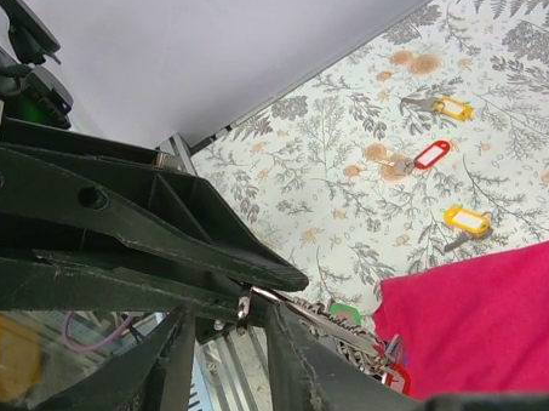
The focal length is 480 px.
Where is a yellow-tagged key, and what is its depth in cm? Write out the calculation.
Position in the image: (459, 217)
Edge pixels: (444, 212), (488, 228)
Span in pixels = √((488 − 444)² + (228 − 212)²) = 47 px
True span ≈ 4.8 cm
Distance = focal length × true span / span in pixels = 480 × 4.8 / 47 = 49.0 cm
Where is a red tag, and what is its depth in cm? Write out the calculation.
Position in the image: (429, 157)
Edge pixels: (417, 166), (448, 142)
Span in pixels = √((448 − 417)² + (166 − 142)²) = 39 px
True span ≈ 4.7 cm
Distance = focal length × true span / span in pixels = 480 × 4.7 / 39 = 57.8 cm
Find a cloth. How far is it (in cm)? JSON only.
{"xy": [521, 319], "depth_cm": 42.4}
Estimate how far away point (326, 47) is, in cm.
78.3
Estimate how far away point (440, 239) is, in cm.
51.6
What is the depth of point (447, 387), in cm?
41.9
